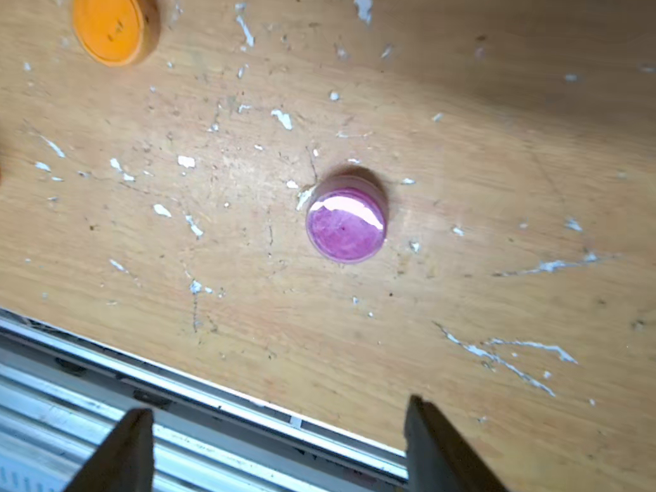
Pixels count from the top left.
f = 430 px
> Checking: how far is the pink lid at pixel [346, 219] from my camera right now?
around 16.9 cm
> Checking: how far is the desk at pixel [576, 139] from my camera right now?
around 14.9 cm
> width check, the pink lid at pixel [346, 219] vs 7 cm: is it wider
(Y/N)
N
